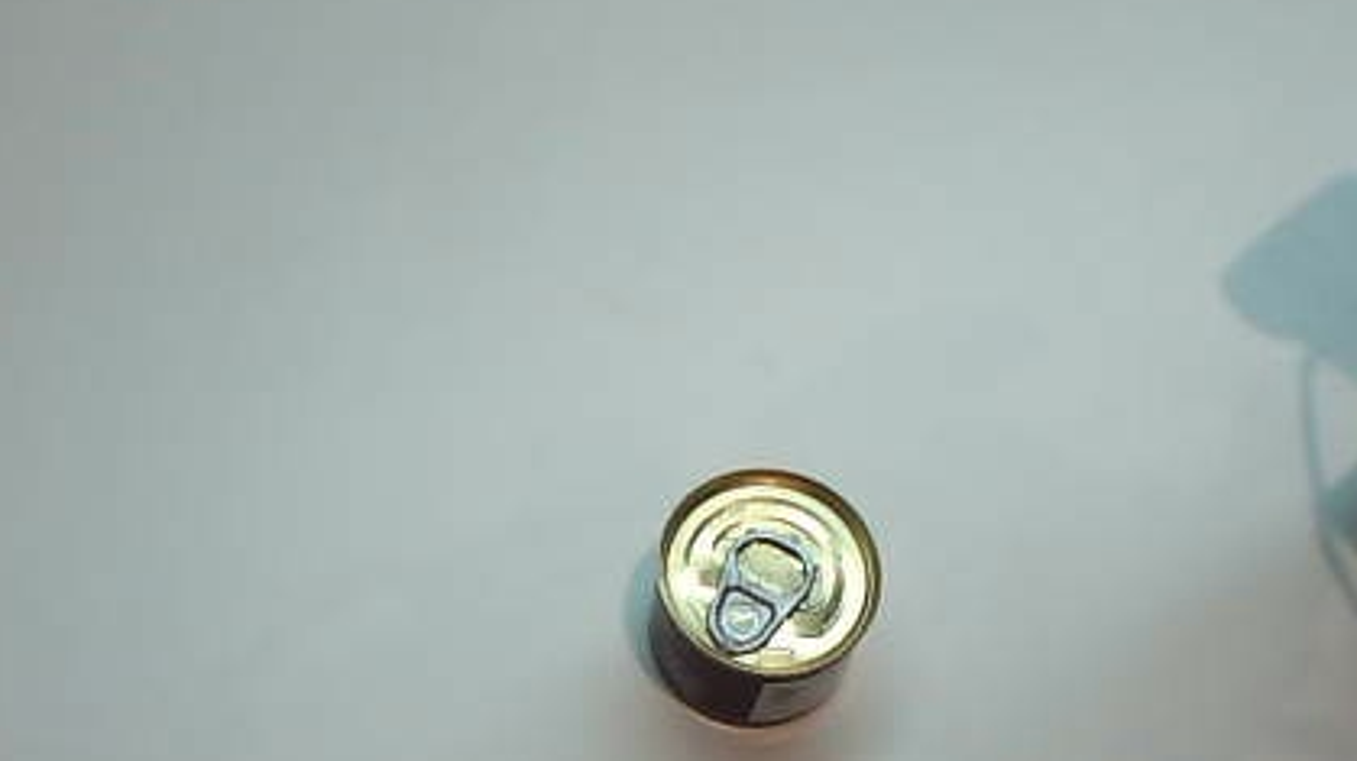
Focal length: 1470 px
> Can I get the width of the can @ <772, 571>? Measure in cm.
5.0 cm.
> depth from camera for the can @ <772, 571>
Measure in cm.
33.6 cm.
